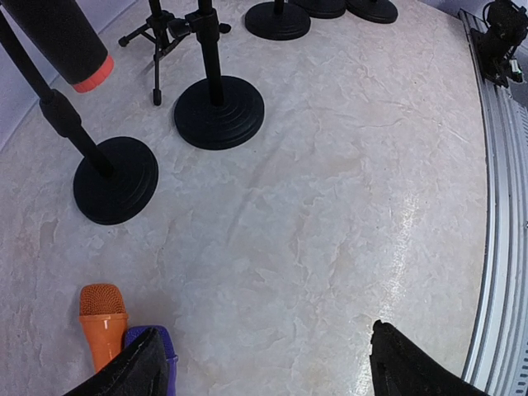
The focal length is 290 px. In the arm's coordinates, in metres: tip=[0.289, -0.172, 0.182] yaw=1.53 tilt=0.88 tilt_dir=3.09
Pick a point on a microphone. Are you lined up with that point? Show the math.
Microphone: at (58, 26)
Spot straight below the gripper: (267, 330)
Error right in the picture ≈ -0.110 m
Error up in the picture ≈ 0.138 m
Picture right, in the arm's axes = (cos(yaw), sin(yaw)) = (cos(1.53), sin(1.53)) = (0.041, 0.999)
Picture up, in the arm's axes = (-sin(yaw), cos(yaw)) = (-0.999, 0.041)
Move = error right × picture right + error up × picture up = -0.110 × (0.041, 0.999) + 0.138 × (-0.999, 0.041) = (-0.142, -0.104) m
Goal = tip + move = (0.289, -0.172) + (-0.142, -0.104) = (0.147, -0.276) m
Length of the move = √((-0.142)² + (-0.104)²) = 0.176 m
Lined up (within 0.02 m)? 0.176 ≥ 0.02, so no
